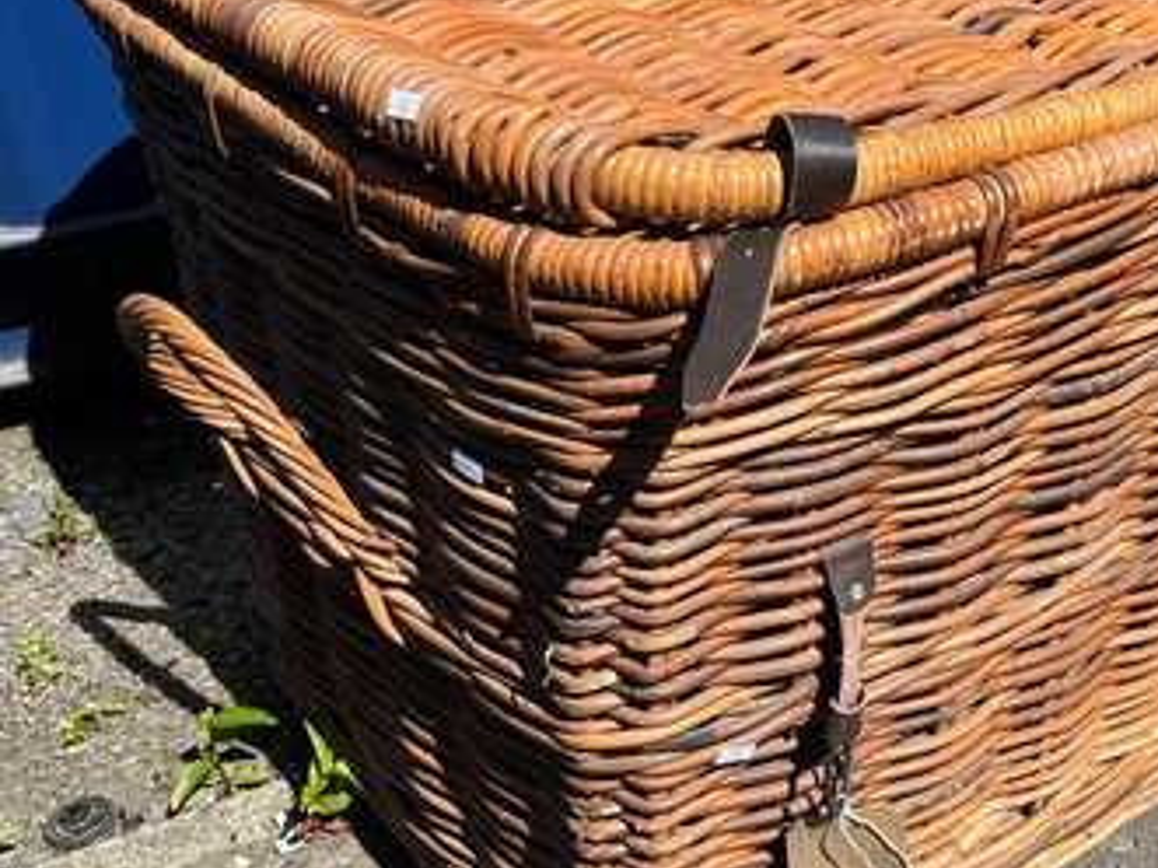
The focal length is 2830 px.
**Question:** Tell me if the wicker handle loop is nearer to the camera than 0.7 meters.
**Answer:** No.

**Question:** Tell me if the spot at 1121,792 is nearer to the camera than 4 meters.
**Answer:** Yes.

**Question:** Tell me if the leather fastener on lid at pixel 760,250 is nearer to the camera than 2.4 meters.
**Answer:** Yes.

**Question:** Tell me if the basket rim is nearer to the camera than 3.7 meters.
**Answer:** Yes.

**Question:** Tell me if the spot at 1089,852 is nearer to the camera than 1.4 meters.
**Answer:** No.

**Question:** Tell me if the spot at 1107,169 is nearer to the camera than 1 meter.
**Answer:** No.

